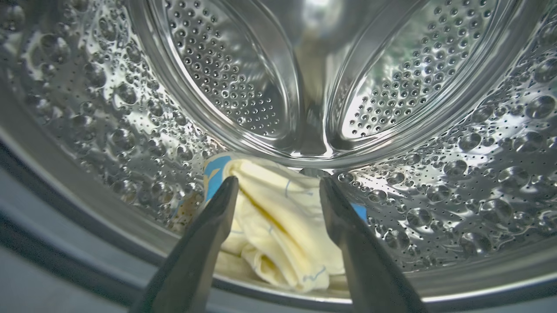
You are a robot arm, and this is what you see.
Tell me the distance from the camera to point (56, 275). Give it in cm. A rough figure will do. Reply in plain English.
Looks like 9cm.
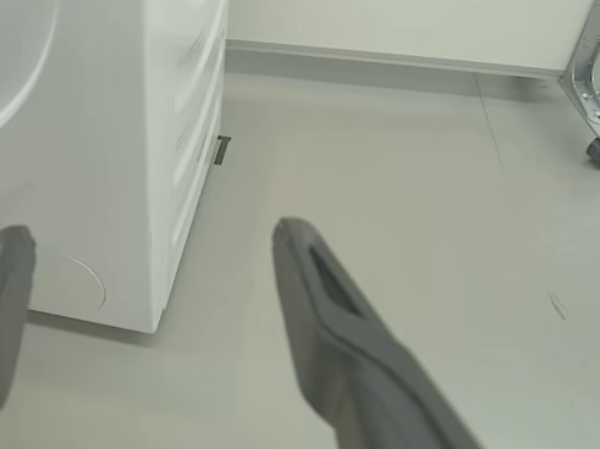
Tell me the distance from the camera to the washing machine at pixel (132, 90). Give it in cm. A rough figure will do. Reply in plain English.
Looks like 45cm.
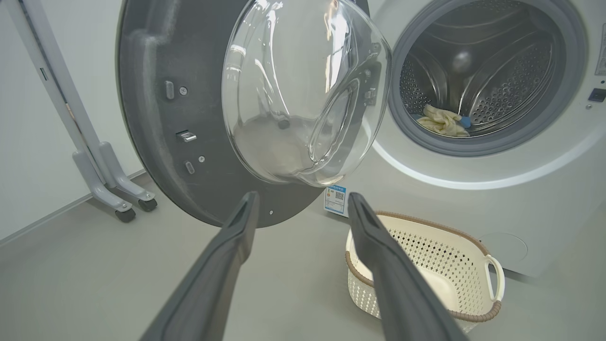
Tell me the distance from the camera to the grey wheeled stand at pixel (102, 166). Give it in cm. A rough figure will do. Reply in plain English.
Looks like 80cm.
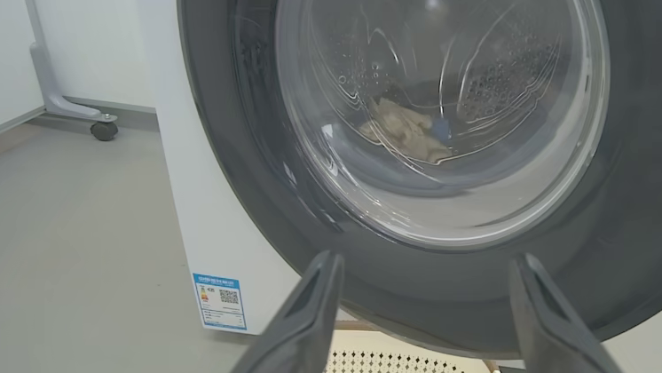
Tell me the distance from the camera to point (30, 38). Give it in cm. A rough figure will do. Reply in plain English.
Looks like 126cm.
